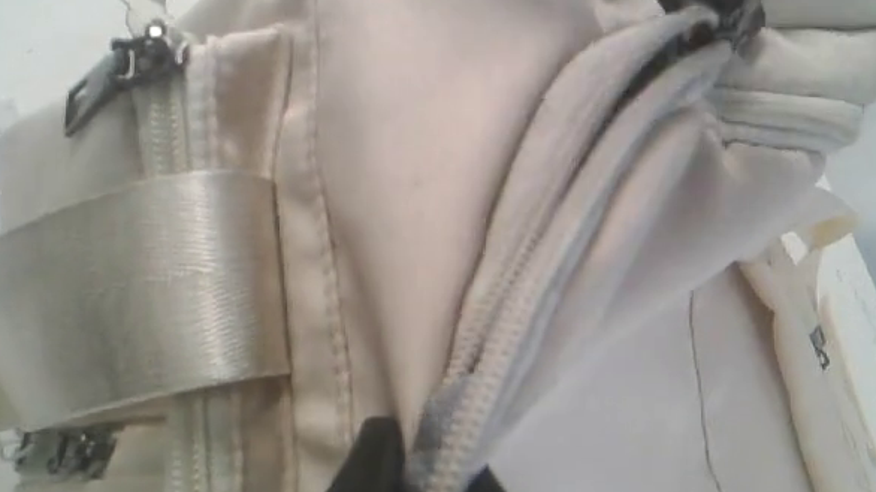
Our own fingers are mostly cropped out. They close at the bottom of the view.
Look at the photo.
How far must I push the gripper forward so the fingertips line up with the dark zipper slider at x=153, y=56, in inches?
1.9 inches more.
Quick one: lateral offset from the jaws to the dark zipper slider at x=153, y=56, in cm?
4.9 centimetres left, approximately.
